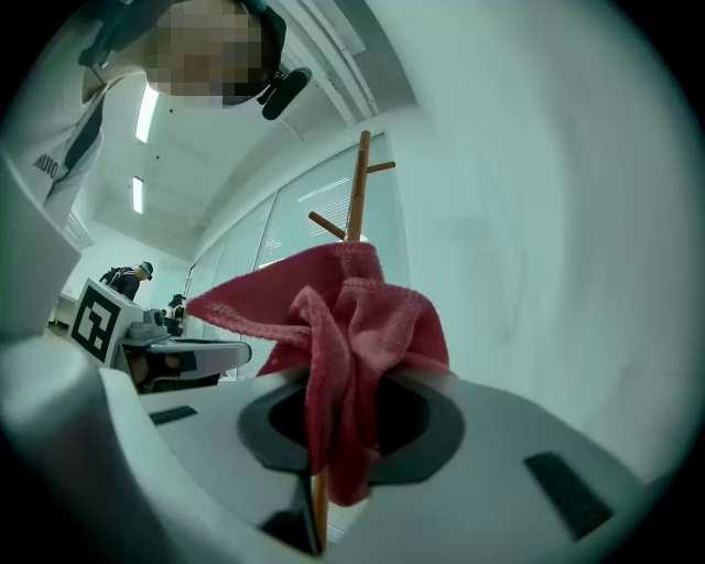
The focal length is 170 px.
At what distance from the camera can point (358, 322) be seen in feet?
0.31

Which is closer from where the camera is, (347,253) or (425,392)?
(425,392)

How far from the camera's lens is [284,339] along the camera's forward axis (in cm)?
8.4

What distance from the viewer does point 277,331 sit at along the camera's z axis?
86mm

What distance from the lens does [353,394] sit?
0.08m

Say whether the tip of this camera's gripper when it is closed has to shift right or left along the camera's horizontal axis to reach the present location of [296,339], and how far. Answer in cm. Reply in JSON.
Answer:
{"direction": "left", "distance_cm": 2.3}

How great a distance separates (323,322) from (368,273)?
0.04 meters

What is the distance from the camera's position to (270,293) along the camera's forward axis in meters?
0.10

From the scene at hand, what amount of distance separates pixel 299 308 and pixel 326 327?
0.93 inches

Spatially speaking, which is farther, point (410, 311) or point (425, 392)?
point (410, 311)

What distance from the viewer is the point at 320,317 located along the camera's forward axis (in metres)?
0.08

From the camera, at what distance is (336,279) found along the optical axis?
4.19 inches

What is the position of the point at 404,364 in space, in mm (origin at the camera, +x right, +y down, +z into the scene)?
(31, 50, 91)

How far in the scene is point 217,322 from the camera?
0.08 m

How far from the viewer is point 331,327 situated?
8.3 cm

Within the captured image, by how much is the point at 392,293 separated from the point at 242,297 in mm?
93

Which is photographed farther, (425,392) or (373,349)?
(373,349)

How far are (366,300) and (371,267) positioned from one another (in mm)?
22

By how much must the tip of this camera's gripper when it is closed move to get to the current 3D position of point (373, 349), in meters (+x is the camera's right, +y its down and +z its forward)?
(0.019, -0.014, -0.017)

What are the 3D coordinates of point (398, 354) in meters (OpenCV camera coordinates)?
(0.025, 0.041, 0.086)

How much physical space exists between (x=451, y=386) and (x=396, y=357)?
3.2 cm

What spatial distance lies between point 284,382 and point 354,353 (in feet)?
0.13

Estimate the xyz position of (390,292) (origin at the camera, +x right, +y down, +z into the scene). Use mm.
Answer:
(22, 8, 97)

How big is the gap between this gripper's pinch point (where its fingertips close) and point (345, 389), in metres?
0.02
